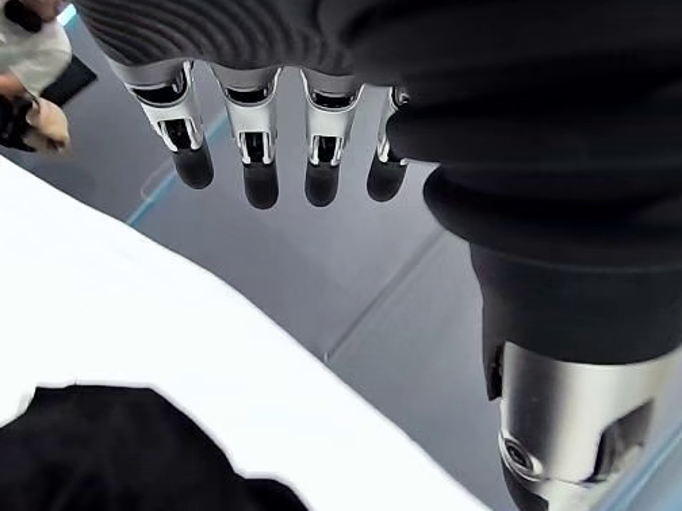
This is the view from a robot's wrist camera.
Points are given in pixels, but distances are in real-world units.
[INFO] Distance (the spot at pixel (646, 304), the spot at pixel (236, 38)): 0.09 m
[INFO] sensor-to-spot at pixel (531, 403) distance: 0.08 m
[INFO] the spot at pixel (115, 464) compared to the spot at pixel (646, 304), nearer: the spot at pixel (646, 304)
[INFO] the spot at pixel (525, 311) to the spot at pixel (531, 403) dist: 0.02 m
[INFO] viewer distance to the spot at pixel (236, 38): 0.08 m
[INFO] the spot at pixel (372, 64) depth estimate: 0.06 m
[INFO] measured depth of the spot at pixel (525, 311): 0.07 m
